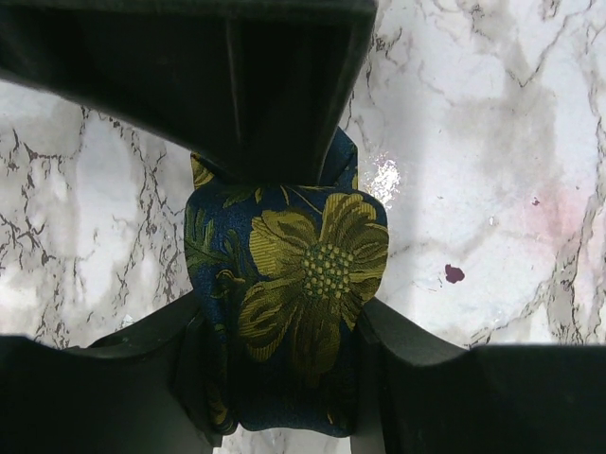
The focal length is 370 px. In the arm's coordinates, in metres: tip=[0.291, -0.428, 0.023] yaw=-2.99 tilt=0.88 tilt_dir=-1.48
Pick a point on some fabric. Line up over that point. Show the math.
Fabric: pixel (287, 260)
Spot straight below the gripper: (289, 278)
Offset right in the picture: about -0.001 m
Offset up in the picture: about 0.011 m
Picture right, in the arm's axes = (cos(yaw), sin(yaw)) = (cos(-2.99), sin(-2.99)) = (-0.989, -0.151)
Picture up, in the arm's axes = (-sin(yaw), cos(yaw)) = (0.151, -0.989)
Move = offset right * picture right + offset up * picture up = -0.001 * (-0.989, -0.151) + 0.011 * (0.151, -0.989) = (0.003, -0.011) m
New position = tip + move = (0.291, -0.428) + (0.003, -0.011) = (0.294, -0.439) m
Distance to move = sqrt(0.003^2 + (-0.011)^2) = 0.011 m
Lined up to begin with (within 0.02 m)? 0.011 < 0.02, so yes
